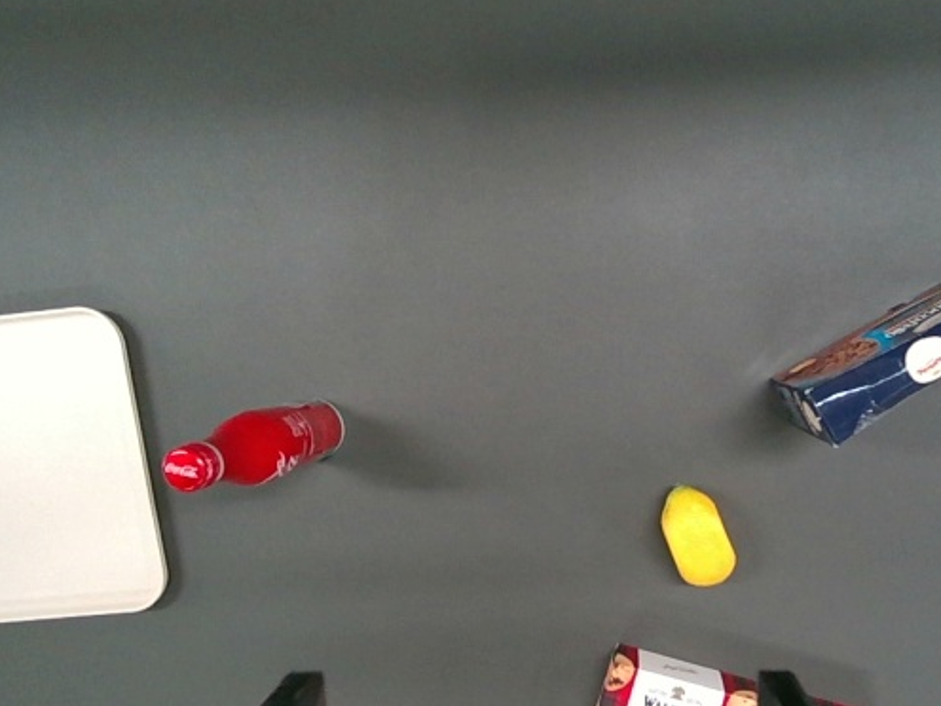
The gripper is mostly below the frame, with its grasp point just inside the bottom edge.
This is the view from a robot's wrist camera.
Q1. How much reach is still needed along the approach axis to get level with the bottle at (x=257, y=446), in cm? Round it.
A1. 32cm ahead.

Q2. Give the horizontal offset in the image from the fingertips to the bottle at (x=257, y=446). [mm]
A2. 199mm left, roughly.

